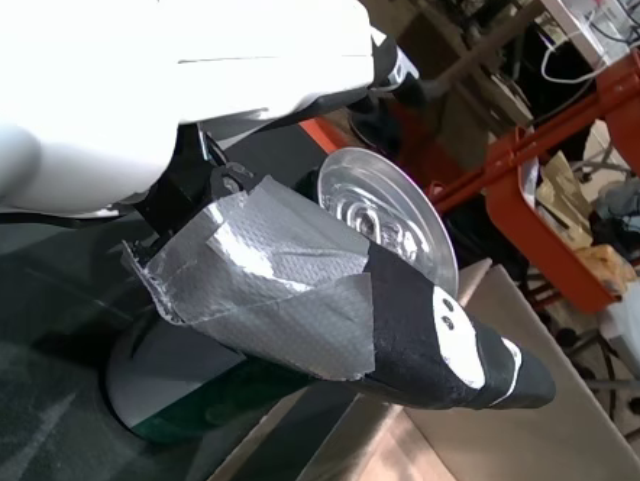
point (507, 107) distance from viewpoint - 3.18 m
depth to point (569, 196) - 1.43 m
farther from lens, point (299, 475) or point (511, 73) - Point (511, 73)
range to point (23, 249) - 0.22 m
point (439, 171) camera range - 2.26 m
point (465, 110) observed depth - 2.74 m
